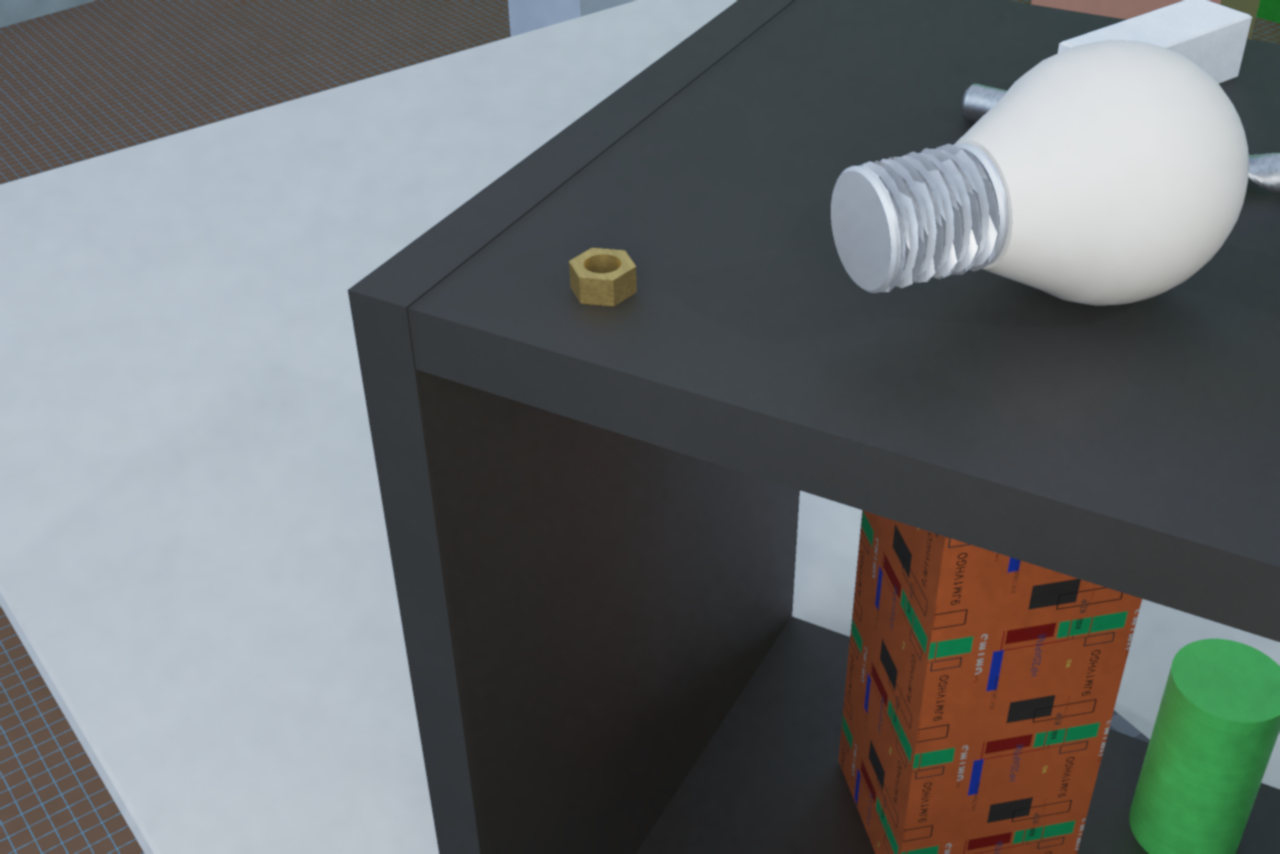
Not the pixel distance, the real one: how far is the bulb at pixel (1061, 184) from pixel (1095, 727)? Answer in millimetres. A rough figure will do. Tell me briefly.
Estimated: 275 millimeters.

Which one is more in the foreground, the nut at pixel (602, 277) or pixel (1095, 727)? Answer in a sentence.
It looks like the nut at pixel (602, 277) is nearer.

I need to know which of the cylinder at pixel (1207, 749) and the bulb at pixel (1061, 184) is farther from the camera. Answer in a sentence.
The cylinder is more distant.

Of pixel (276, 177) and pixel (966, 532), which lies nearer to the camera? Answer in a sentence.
That's pixel (966, 532).

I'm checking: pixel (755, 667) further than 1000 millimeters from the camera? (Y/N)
N.

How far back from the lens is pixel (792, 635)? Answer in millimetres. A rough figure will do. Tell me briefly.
Somewhere near 641 millimeters.

